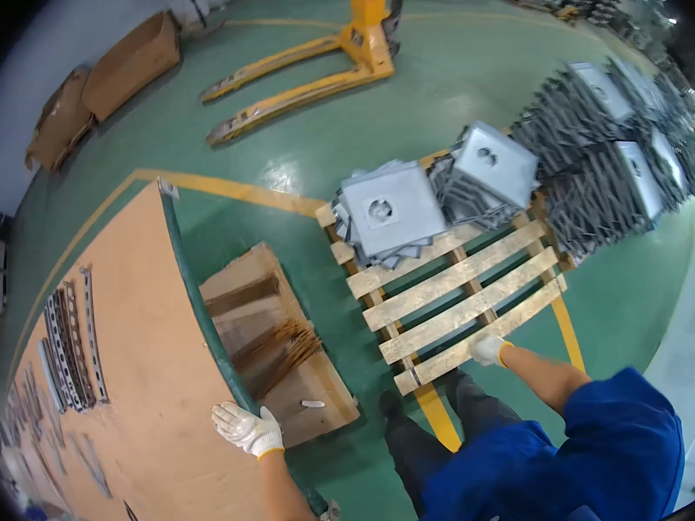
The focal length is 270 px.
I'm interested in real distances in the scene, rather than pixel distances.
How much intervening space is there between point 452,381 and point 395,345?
30.3 cm

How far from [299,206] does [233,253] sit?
1.364ft

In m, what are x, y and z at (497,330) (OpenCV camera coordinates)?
(0.705, 0.320, 1.088)

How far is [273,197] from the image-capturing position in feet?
4.400

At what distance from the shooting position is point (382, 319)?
1132 millimetres

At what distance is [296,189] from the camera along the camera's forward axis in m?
1.327

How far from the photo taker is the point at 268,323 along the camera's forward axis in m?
1.096

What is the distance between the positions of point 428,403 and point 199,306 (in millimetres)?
1087

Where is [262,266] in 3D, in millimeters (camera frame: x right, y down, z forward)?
(-378, 23, 1147)

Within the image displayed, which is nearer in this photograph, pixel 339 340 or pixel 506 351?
pixel 506 351

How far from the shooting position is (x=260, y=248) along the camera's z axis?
1.199 meters

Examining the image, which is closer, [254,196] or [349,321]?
[349,321]

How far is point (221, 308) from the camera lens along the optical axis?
3.610ft

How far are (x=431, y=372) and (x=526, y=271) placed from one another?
69.4 centimetres

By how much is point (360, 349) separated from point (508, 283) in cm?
77.1

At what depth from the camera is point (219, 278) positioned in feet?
3.801

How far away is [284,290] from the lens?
113.9cm

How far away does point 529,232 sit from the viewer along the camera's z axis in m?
1.169

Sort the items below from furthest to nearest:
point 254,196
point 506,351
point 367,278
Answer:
1. point 254,196
2. point 367,278
3. point 506,351

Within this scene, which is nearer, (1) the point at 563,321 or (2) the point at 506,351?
(2) the point at 506,351

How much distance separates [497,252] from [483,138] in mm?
538

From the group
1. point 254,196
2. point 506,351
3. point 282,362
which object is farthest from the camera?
point 254,196

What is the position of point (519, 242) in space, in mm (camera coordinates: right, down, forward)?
(873, -104, 1159)
